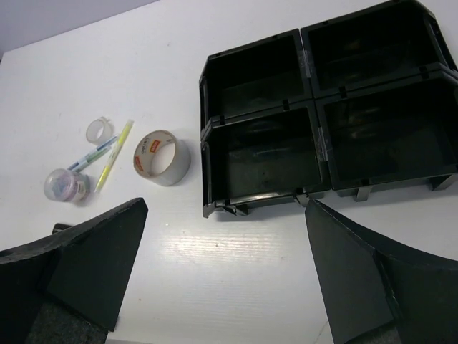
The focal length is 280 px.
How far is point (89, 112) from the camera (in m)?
0.600
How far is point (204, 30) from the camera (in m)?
0.564
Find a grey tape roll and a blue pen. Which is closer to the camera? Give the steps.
Grey tape roll: pixel (158, 139), depth ~ 48.2 cm
Blue pen: pixel (94, 154), depth ~ 55.4 cm
Comparison: 48.2 < 55.4
Closer to the camera: grey tape roll
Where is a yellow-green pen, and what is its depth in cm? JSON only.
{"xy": [127, 127], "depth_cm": 54.7}
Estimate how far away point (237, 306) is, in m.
0.377
